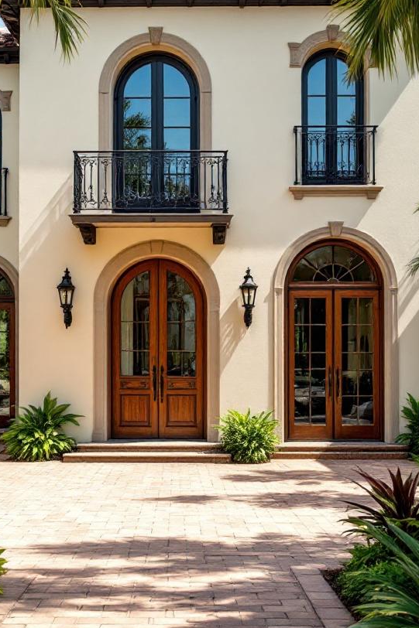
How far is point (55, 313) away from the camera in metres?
12.4

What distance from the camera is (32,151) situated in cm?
1224

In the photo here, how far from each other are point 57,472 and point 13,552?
4.07 metres

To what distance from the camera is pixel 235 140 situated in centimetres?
1240

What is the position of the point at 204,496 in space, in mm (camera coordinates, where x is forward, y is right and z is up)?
(9720, -69, -2299)

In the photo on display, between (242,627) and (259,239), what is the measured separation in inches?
311

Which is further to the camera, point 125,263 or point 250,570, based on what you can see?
point 125,263

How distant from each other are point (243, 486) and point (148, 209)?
4.72 m

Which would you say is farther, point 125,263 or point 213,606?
point 125,263

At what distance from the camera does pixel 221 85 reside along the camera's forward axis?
12354 mm

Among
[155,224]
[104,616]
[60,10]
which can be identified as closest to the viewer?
[104,616]

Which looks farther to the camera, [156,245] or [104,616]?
[156,245]

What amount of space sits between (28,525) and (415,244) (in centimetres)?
787

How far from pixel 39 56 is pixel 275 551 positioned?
892 cm

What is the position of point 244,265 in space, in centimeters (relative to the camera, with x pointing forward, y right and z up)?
(1256, 58, 82)

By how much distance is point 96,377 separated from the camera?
1247 cm

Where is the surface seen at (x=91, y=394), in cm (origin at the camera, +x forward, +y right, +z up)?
(1248, -197, -132)

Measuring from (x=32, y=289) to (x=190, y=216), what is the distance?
297 cm

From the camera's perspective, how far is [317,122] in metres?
12.7

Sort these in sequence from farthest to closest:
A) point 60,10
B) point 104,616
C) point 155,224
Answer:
1. point 155,224
2. point 60,10
3. point 104,616

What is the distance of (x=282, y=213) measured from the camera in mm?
12531

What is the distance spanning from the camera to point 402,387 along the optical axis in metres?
12.8

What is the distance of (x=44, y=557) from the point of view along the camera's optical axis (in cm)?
705
